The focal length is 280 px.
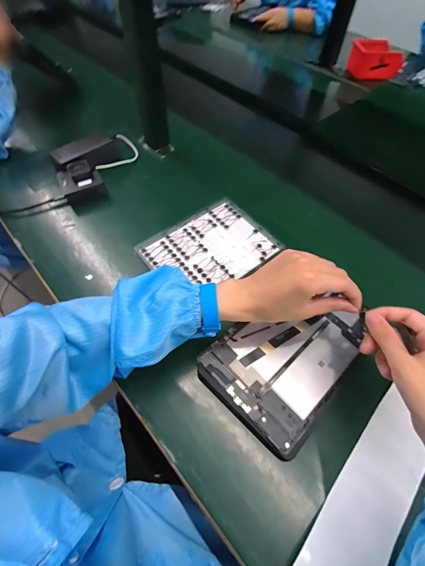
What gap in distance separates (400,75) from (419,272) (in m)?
0.714

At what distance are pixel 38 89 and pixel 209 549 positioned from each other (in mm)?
1072

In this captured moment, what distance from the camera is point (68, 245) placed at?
501mm

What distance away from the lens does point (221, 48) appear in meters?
1.285

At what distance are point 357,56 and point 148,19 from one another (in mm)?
718

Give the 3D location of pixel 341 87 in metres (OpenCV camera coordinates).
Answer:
(0.445, -0.678, 0.954)

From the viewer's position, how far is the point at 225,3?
1243 mm

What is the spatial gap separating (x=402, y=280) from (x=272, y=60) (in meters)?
1.193

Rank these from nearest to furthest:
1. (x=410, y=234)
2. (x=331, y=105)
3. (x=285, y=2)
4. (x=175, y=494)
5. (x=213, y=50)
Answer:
(x=175, y=494)
(x=410, y=234)
(x=331, y=105)
(x=285, y=2)
(x=213, y=50)

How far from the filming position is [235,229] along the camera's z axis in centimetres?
51.8

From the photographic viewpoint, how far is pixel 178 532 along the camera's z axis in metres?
0.389

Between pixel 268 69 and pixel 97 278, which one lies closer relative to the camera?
pixel 97 278

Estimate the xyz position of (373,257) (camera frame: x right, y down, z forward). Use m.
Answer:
(0.380, -0.059, 0.649)

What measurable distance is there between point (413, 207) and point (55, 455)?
85.1cm

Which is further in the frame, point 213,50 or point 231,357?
point 213,50

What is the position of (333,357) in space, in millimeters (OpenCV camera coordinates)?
(194, 120, 443)

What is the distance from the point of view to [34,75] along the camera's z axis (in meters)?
0.708

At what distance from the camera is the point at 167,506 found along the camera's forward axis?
0.402 meters

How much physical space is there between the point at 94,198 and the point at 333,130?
572 millimetres

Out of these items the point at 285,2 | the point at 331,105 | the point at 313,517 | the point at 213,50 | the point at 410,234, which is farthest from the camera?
the point at 213,50

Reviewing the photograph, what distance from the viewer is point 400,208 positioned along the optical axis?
624mm

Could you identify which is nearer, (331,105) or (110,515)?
(110,515)

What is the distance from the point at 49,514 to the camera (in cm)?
21.8
